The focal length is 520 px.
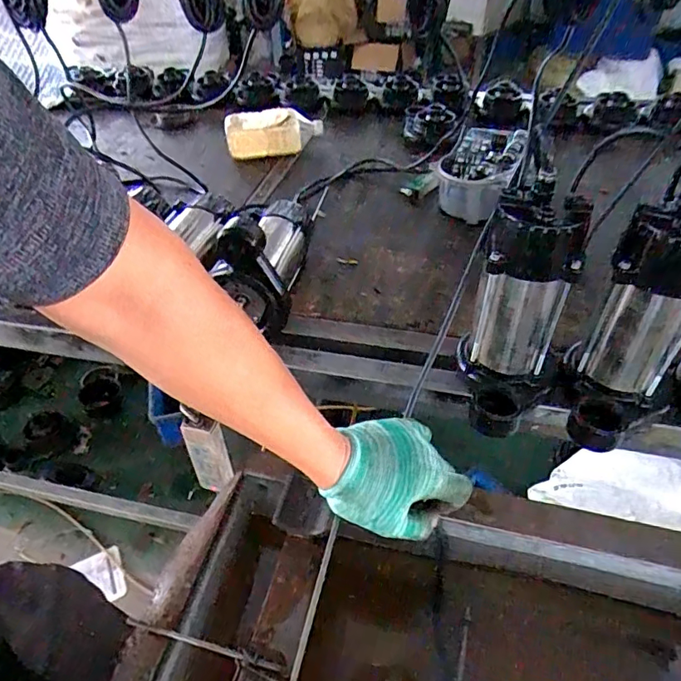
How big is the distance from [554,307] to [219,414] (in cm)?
34.5

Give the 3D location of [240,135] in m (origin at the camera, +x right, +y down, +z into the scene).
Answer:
(-0.210, -0.430, 1.087)

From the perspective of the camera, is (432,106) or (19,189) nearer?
(19,189)

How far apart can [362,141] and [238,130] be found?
0.958 ft

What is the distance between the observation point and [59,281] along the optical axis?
0.935 feet

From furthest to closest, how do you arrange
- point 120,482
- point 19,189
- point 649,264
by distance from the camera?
1. point 120,482
2. point 649,264
3. point 19,189

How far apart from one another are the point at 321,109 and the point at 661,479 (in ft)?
3.863

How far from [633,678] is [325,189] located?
2.849 feet

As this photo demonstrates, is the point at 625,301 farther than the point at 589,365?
No

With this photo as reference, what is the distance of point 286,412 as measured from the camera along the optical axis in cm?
41.6

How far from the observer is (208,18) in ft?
2.554

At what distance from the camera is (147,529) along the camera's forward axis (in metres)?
1.330

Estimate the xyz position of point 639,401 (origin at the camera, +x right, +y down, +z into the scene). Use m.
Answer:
(0.329, 0.067, 0.571)

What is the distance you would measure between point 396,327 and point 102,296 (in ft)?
1.532

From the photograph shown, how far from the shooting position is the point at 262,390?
0.395m

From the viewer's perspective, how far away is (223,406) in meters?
0.389

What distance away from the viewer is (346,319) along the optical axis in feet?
2.443

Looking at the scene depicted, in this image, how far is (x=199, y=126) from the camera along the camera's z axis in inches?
46.53

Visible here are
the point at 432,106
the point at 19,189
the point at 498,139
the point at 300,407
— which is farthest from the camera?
the point at 432,106

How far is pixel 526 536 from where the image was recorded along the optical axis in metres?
0.511

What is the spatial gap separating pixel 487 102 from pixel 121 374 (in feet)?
4.464

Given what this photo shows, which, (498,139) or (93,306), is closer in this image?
(93,306)

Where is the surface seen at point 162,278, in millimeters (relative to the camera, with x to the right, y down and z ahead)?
(-113, -39, 327)
